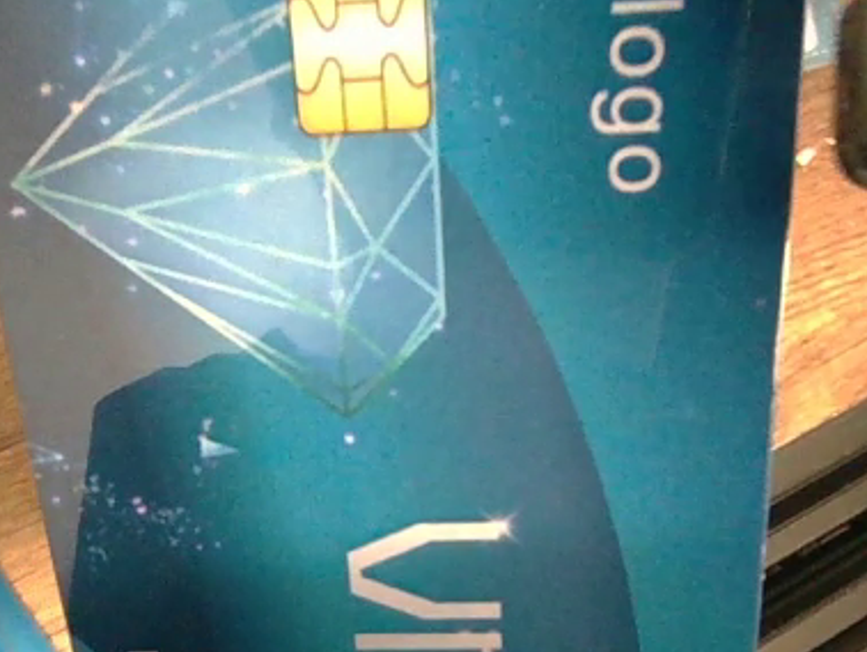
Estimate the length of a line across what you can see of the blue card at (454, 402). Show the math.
True span: about 5.5 cm
Edges: (24, 402), (769, 402)
Span in pixels = 769 - 24 = 745 px
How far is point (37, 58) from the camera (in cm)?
5.9
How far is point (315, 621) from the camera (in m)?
0.072
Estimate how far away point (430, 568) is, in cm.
7.0
